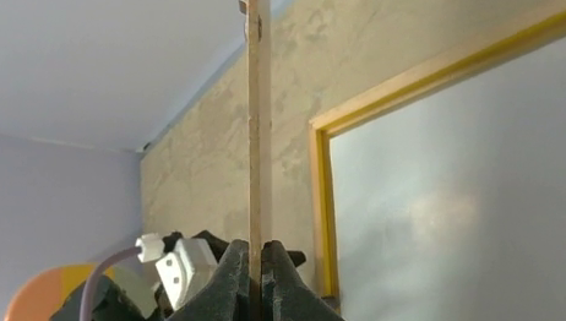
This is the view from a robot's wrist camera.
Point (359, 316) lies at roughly 507 mm from the camera.
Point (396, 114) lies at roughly 501 mm from the camera.
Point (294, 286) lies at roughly 104 mm from the camera.
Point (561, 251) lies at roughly 360 mm from the camera.
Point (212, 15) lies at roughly 723 mm from the camera.
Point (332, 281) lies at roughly 536 mm from the camera.
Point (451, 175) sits 441 mm from the camera.
